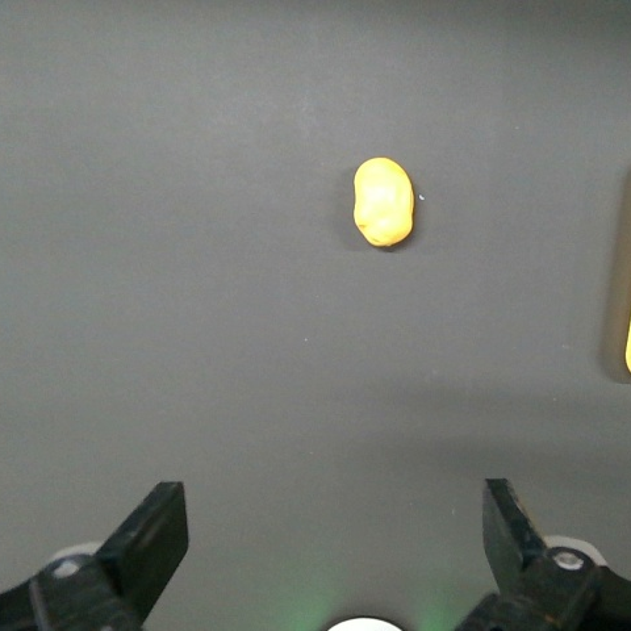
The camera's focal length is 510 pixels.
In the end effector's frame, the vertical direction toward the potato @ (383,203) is up.
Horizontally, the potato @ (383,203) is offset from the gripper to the right.
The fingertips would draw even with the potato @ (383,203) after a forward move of 39 cm.
